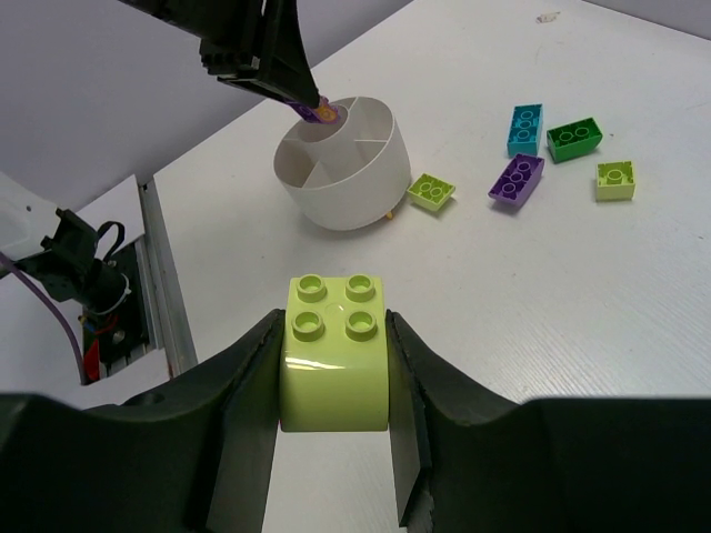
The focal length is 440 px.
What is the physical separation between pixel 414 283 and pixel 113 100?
62.4 centimetres

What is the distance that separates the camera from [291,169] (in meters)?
0.526

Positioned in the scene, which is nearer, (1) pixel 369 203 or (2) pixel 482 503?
(2) pixel 482 503

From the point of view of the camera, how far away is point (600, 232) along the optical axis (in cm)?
41.4

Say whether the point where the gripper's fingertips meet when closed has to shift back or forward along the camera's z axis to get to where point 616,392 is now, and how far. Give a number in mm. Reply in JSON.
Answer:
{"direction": "forward", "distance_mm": 187}

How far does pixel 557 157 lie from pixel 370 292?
1.356ft

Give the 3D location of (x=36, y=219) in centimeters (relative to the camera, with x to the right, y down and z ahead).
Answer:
(-35.9, -6.0, 48.4)

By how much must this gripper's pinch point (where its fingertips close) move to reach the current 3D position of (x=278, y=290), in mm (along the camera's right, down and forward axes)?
(-87, 4, 377)

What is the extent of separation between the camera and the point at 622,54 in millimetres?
527

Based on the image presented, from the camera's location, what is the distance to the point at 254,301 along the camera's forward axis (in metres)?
0.530

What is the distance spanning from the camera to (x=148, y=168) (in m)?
0.827

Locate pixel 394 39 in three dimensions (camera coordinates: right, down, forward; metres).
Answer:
(0.067, -0.403, 0.746)

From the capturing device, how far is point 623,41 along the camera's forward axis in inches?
21.27

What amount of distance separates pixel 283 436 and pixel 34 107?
673 millimetres

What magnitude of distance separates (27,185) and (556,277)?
0.859 meters

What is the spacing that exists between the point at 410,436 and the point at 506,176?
43.7 cm

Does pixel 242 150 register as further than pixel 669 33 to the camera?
Yes

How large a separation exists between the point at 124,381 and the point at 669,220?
61.8cm

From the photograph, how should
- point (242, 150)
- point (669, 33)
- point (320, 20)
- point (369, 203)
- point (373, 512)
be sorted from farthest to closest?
point (320, 20), point (242, 150), point (669, 33), point (369, 203), point (373, 512)

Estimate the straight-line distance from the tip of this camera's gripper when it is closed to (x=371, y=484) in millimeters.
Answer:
271

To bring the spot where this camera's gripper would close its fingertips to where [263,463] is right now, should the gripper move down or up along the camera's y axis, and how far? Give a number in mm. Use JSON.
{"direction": "down", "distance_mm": 31}

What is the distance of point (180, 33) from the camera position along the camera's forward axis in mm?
709

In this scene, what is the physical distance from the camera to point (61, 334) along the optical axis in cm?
63.5

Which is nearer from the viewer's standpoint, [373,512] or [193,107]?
[373,512]

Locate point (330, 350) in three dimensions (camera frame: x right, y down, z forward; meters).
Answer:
(-0.007, 0.022, 0.127)

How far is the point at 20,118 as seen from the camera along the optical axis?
692 mm

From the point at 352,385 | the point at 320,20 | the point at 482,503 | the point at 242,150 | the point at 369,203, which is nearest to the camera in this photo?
the point at 482,503
